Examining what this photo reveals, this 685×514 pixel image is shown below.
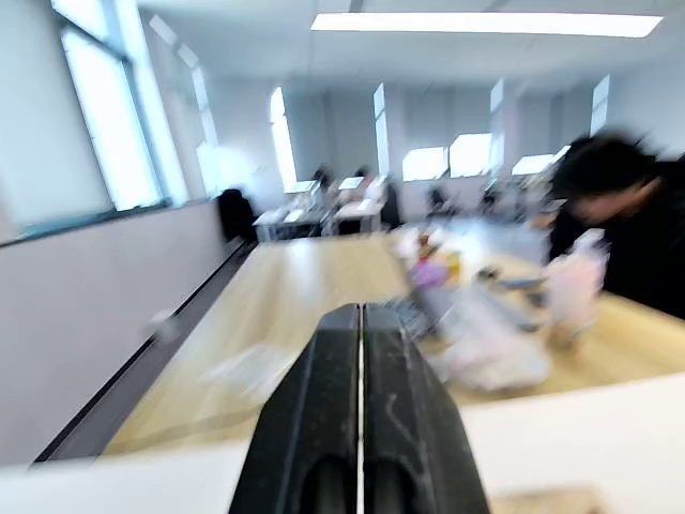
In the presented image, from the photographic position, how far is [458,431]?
59 mm

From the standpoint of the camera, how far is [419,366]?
0.068 m

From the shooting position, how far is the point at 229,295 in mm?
1161

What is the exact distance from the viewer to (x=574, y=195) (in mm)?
894

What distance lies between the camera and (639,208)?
889 mm

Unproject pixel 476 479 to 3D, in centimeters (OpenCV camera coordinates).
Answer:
(1.9, 3.1, 5.1)

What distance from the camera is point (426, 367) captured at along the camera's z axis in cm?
7.0

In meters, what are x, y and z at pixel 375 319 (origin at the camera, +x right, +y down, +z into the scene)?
(0.006, 0.010, 0.081)

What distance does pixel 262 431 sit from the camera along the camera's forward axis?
60 mm

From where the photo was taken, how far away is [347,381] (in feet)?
0.207

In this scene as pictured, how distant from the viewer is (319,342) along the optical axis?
0.237 ft
